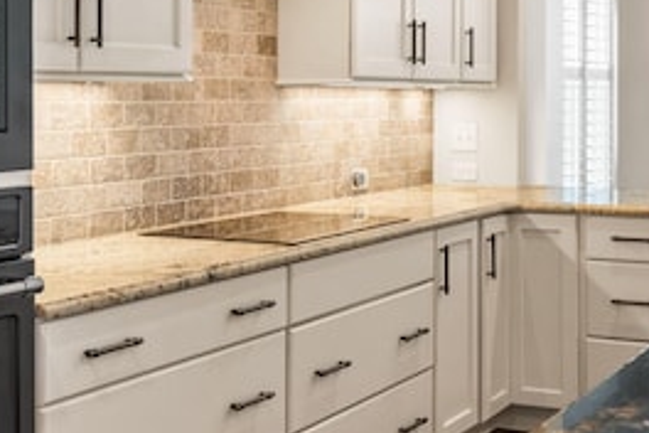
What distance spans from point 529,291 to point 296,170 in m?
1.02

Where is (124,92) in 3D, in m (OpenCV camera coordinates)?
(-0.56, -0.35, 3.40)

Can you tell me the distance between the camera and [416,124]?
199 inches

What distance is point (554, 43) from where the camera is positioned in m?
5.27

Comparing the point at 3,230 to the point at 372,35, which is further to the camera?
the point at 372,35

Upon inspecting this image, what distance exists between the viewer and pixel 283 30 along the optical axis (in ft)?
13.2

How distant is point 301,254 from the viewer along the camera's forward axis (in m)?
3.12

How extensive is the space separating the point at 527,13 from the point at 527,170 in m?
0.69

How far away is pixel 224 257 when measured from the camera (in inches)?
117

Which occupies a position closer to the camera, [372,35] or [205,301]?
[205,301]

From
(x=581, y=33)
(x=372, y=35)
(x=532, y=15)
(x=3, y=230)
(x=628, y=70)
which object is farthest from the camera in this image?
(x=628, y=70)

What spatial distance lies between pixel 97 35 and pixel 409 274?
52.4 inches

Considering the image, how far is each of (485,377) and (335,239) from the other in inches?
50.5

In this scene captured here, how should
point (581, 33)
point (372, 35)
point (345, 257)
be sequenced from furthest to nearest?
point (581, 33) > point (372, 35) > point (345, 257)

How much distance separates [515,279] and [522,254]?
0.10 metres

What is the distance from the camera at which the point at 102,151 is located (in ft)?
10.9

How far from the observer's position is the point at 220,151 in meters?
3.81

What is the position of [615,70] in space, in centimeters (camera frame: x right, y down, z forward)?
(178, -89, 709)

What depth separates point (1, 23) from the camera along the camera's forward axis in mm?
2156

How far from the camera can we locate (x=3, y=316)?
223cm

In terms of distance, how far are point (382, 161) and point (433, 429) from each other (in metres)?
1.22

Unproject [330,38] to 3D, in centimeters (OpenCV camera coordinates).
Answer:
(2, -60, 394)
